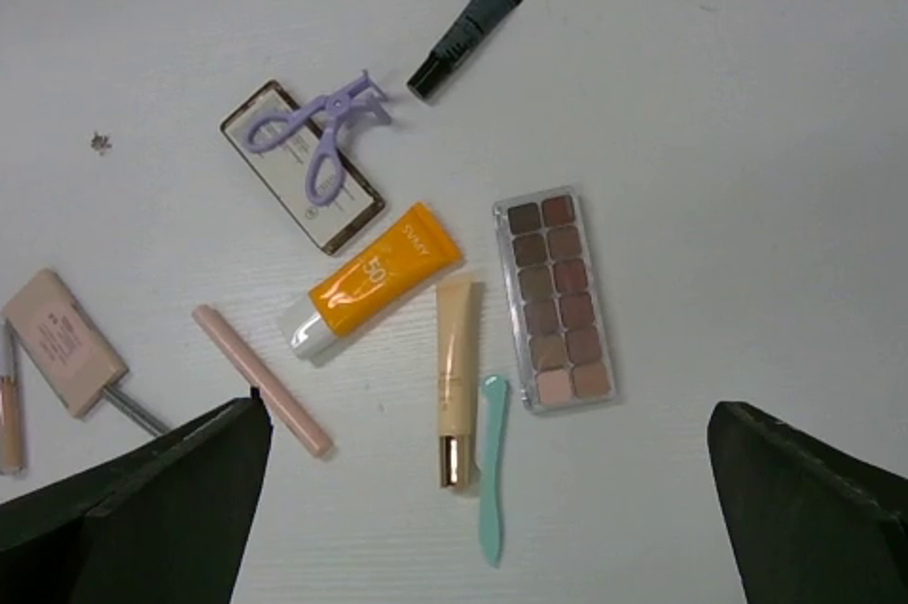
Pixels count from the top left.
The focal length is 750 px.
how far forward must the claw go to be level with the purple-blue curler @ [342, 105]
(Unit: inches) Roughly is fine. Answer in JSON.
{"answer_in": 13}

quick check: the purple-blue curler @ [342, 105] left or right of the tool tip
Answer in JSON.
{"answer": "left"}

